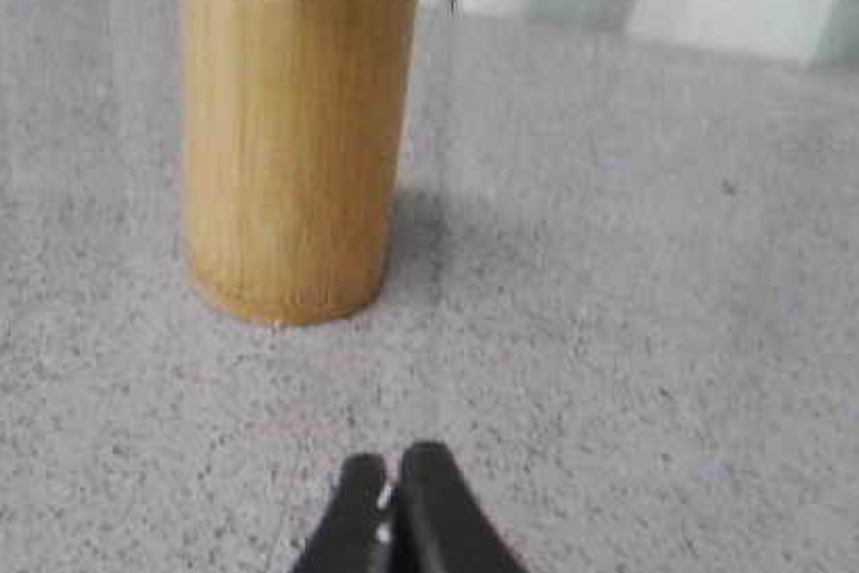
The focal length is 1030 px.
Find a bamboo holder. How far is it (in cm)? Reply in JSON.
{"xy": [297, 17], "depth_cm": 31.3}
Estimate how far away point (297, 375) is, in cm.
36.1
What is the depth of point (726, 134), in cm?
57.1
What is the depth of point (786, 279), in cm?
45.2
